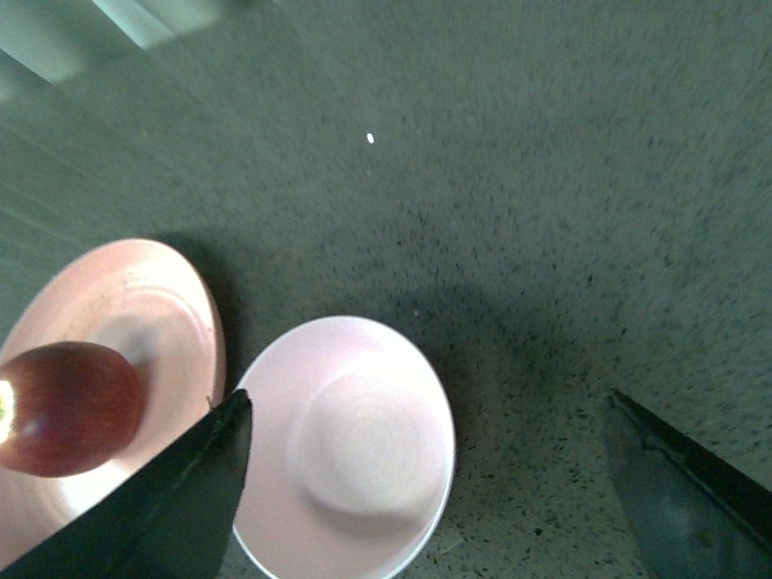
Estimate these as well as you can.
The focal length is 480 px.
required lateral move for the plate @ [133, 296]: left
gripper advance needed to reach the plate @ [133, 296]: 250 mm
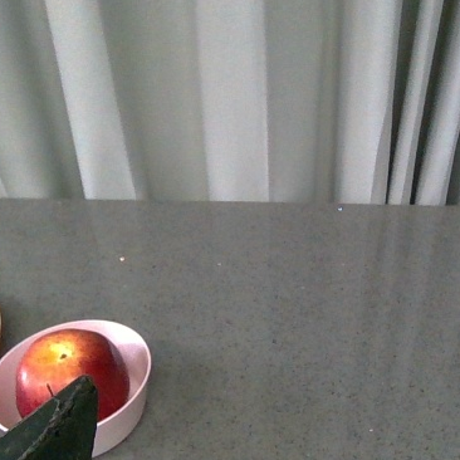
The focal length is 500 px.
required lateral move for the apple: left
gripper advance needed to reach the apple: 197 mm
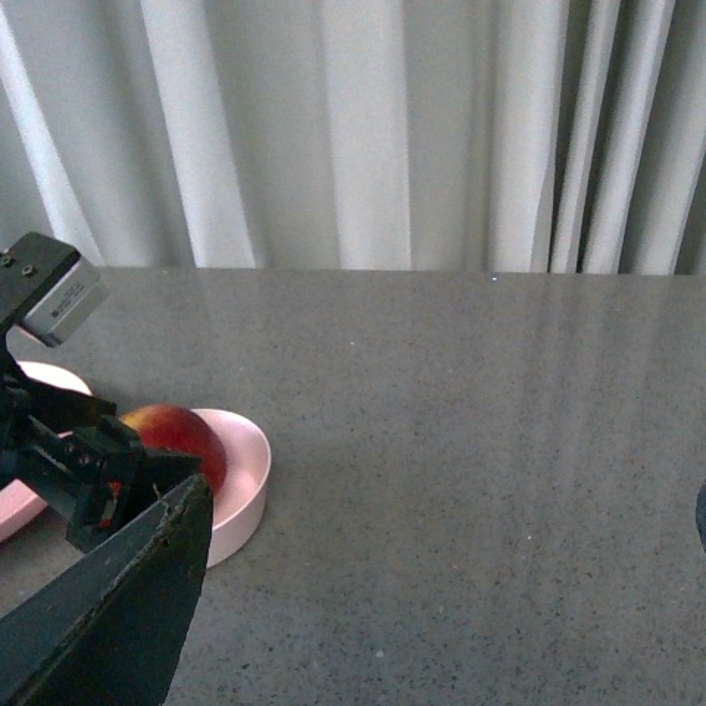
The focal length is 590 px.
required lateral move for the apple: left
gripper advance needed to reach the apple: 217 mm
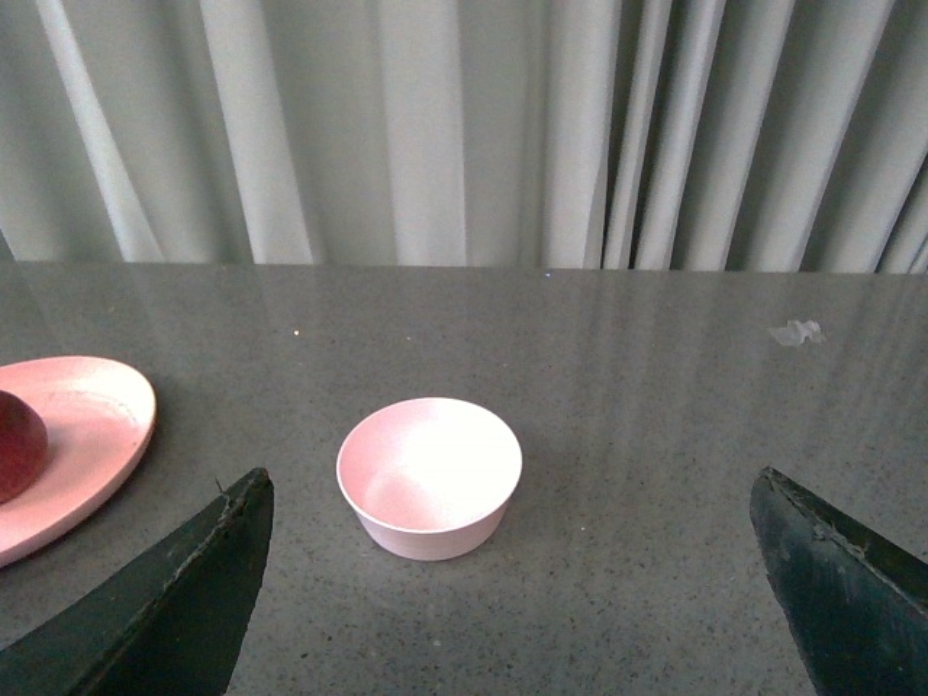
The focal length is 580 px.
required lateral move for the bowl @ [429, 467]: left
gripper advance needed to reach the bowl: 254 mm
